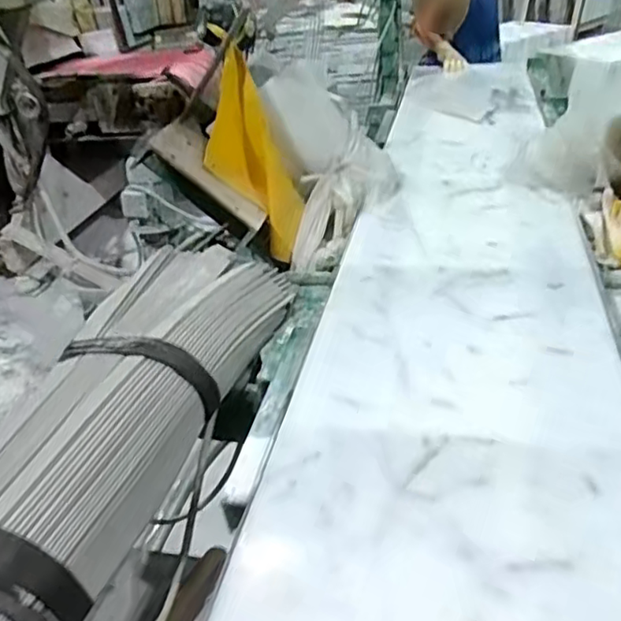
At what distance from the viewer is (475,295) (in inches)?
42.58

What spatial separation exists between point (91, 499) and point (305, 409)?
0.326m

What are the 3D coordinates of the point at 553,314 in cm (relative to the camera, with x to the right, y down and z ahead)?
(38.9, 0.7, 100.6)

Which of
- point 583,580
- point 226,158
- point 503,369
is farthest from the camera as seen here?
point 226,158

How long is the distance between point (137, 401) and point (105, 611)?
1.224 feet

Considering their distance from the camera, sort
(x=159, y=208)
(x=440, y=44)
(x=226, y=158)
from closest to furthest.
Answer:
(x=226, y=158), (x=159, y=208), (x=440, y=44)

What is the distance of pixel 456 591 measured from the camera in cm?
61.6

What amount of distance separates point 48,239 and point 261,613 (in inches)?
96.93

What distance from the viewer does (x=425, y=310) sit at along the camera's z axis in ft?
3.466

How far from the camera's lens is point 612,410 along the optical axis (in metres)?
0.794

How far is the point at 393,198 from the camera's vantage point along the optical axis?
4.711 feet

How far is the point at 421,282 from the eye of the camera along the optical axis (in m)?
1.132

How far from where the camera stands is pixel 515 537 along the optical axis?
659 millimetres

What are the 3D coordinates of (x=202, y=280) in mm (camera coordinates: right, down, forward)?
(-212, -58, 1238)

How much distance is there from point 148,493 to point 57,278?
6.707 feet

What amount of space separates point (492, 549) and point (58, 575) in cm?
54.2

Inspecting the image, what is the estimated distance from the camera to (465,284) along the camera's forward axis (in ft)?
3.649

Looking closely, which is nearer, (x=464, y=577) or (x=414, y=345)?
(x=464, y=577)

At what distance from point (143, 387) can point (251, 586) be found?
45.2 centimetres

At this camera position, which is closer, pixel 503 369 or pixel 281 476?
pixel 281 476

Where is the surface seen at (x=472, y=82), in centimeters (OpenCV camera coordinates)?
(58.7, -82.7, 227.6)

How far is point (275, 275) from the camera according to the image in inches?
49.91

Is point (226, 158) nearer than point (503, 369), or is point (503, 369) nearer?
point (503, 369)
